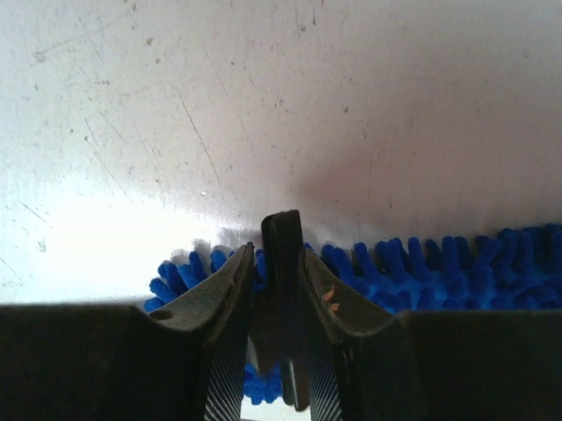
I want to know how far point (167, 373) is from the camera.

~5.0 cm

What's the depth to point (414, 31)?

~17.0 cm

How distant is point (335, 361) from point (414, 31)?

~16.9 cm

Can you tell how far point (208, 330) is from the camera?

~6.6 cm

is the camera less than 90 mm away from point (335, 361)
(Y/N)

Y

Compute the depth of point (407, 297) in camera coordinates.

~17.9 cm

